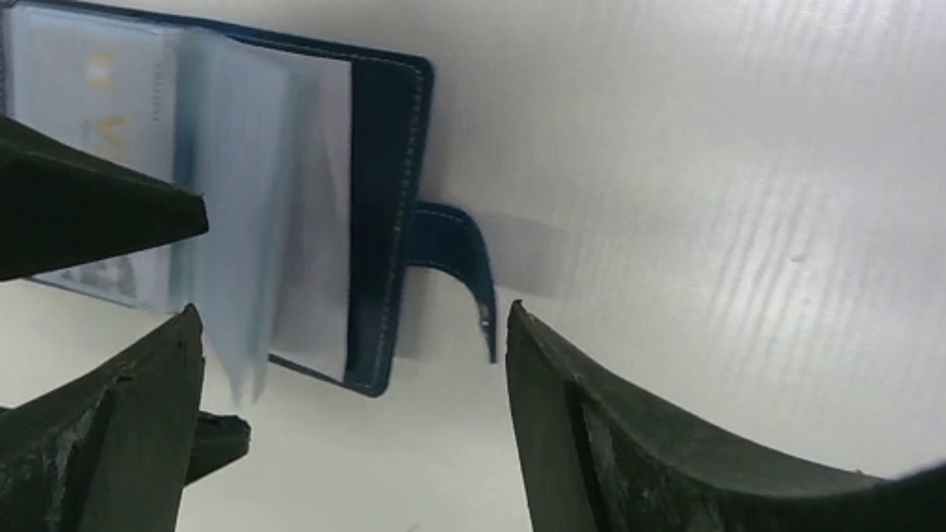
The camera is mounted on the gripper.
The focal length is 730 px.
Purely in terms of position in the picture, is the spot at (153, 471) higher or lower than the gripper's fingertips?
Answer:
lower
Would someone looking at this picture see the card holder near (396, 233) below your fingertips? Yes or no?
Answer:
no
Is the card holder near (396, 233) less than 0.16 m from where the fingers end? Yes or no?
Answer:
yes
